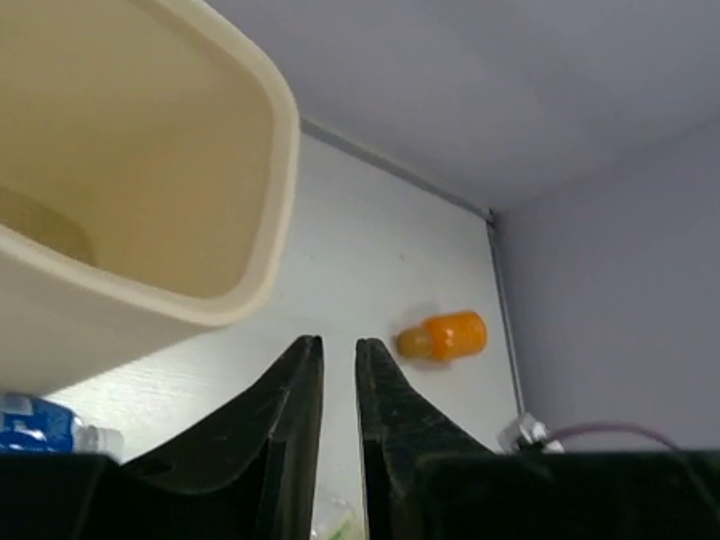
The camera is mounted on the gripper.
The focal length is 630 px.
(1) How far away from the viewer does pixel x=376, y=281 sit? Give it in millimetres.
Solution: 844 millimetres
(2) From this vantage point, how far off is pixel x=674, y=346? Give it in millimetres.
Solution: 887 millimetres
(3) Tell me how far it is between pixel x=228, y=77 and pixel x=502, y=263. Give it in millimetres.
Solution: 793 millimetres
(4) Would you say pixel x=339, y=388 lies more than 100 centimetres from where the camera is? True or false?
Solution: false
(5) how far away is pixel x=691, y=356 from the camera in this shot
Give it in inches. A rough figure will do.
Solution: 34 inches
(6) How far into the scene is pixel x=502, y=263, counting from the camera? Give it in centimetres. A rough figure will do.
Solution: 112 centimetres
